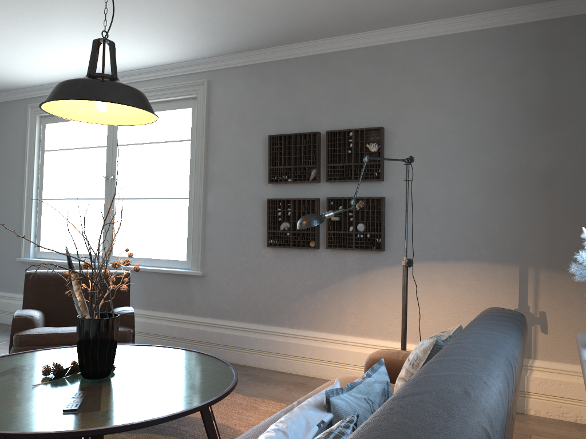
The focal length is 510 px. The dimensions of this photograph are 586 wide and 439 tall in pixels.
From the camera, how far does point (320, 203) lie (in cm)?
416

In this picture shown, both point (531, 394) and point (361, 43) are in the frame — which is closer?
point (531, 394)

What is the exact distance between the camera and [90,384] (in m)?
2.14

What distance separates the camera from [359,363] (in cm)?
390

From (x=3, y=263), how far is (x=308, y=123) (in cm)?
422

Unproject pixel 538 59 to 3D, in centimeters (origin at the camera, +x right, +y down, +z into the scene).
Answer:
(167, -107, 345)

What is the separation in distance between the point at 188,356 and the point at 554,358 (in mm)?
2373

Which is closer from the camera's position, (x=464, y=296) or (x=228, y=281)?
(x=464, y=296)

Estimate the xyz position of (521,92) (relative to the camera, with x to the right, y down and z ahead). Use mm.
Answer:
(1572, -851, 3498)

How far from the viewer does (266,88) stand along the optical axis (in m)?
4.45

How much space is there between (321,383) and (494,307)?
6.12ft

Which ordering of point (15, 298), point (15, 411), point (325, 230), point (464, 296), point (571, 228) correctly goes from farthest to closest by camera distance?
point (15, 298) > point (325, 230) > point (464, 296) > point (571, 228) > point (15, 411)

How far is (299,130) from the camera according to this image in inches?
168

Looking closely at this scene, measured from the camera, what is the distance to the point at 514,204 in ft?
11.4

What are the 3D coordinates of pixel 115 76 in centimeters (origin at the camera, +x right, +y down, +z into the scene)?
(-79, -62, 226)

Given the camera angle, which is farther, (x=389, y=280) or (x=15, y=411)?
(x=389, y=280)

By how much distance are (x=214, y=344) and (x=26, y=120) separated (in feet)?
11.9

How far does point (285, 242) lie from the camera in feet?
13.9

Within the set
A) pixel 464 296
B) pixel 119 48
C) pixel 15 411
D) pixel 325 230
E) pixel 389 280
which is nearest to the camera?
pixel 15 411

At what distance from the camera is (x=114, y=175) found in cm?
531

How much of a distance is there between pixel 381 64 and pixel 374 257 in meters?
1.51

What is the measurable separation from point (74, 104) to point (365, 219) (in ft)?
7.39

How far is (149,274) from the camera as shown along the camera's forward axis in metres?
4.98
